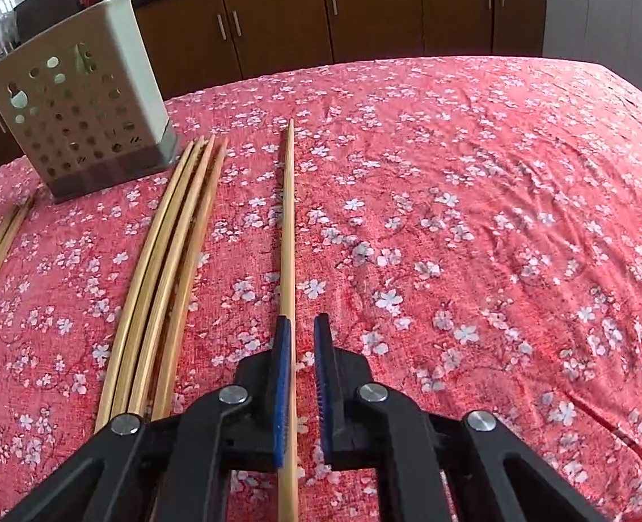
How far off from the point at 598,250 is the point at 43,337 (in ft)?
1.062

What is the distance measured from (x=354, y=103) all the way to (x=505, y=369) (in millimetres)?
244

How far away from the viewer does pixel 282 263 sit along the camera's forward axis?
0.171 metres

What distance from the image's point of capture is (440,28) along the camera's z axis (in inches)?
46.83

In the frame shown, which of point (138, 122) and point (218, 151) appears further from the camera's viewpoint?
point (218, 151)

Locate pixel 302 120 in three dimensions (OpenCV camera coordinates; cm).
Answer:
(-1.5, -11.5, 27.1)

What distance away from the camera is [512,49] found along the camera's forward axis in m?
1.293

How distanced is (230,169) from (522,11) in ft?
5.754

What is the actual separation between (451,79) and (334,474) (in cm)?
35.4

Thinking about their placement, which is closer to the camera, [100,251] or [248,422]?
[248,422]

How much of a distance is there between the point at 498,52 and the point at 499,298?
171.4cm

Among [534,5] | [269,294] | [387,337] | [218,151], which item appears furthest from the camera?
[534,5]

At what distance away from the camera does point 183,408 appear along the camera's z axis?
129mm

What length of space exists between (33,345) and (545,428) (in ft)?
0.858

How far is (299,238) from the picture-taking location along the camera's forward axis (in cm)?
18.5

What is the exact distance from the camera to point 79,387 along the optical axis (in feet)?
0.444

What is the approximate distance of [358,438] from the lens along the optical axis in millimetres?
70

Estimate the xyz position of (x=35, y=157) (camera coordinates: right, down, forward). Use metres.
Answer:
(-0.235, -0.082, 0.208)

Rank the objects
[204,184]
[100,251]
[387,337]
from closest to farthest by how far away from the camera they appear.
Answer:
1. [387,337]
2. [100,251]
3. [204,184]

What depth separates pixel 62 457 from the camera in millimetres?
110

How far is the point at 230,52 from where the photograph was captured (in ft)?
3.700

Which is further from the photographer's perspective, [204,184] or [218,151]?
[218,151]

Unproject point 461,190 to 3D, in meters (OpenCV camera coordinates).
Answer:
(0.085, -0.041, 0.194)
